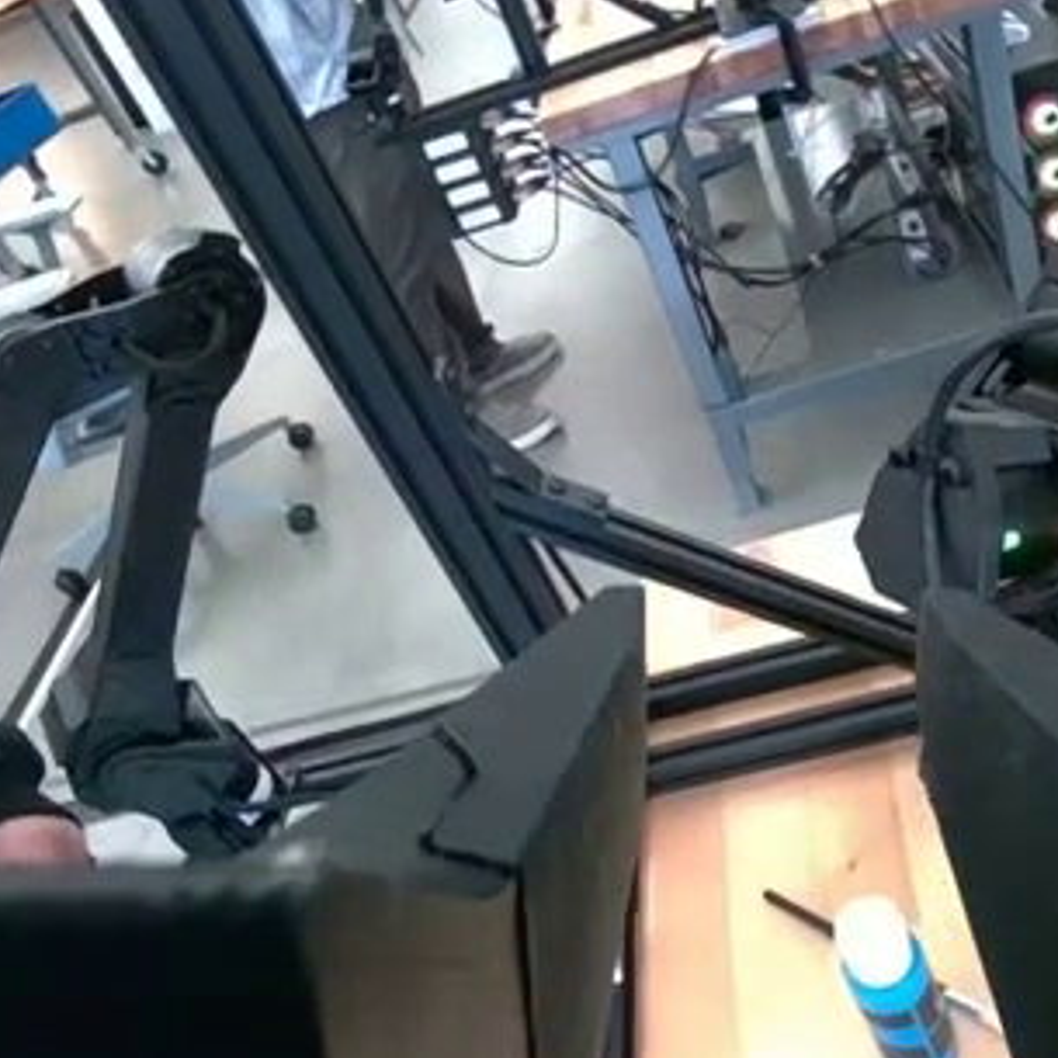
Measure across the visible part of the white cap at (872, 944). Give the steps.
Actual size ≈ 3.4 cm
Edge pixels: (872, 896), (872, 986)
Size in pixels = 986 − 896 = 90 px
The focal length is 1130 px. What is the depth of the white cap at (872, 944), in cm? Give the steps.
Distance from the camera = focal length × actual size / size in pixels = 1130 × 3.4 / 90 = 42.7 cm
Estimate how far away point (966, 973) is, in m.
0.512
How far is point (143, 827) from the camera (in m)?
0.675
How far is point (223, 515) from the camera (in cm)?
279.6
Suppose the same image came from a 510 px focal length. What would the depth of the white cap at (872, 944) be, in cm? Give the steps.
Distance from the camera = focal length × actual size / size in pixels = 510 × 3.4 / 90 = 19.3 cm
